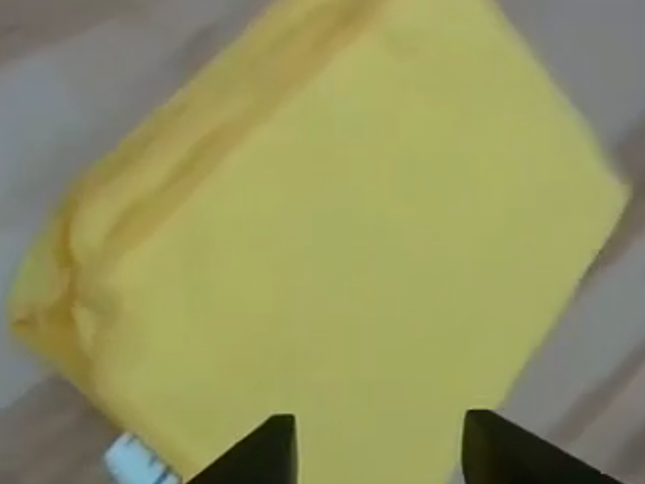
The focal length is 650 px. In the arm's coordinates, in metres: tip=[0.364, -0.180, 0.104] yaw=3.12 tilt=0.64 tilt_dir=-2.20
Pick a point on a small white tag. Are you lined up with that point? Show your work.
Small white tag: at (137, 468)
Spot straight below the gripper: (215, 438)
Gap right in the image: about -0.024 m
Gap up in the image: about -0.010 m
Image right, in the arm's axes = (cos(yaw), sin(yaw)) = (cos(3.12), sin(3.12)) = (-1.000, 0.022)
Image up, in the arm's axes = (-sin(yaw), cos(yaw)) = (-0.022, -1.000)
Move = gap right * image right + gap up * image up = -0.024 * (-1.000, 0.022) + (-0.010) * (-0.022, -1.000) = (0.024, 0.009) m
Goal = tip + move = (0.364, -0.180) + (0.024, 0.009) = (0.388, -0.171) m
Distance to move = sqrt(0.024^2 + 0.009^2) = 0.026 m
Lined up (within 0.02 m)? 0.026 >= 0.02, so no
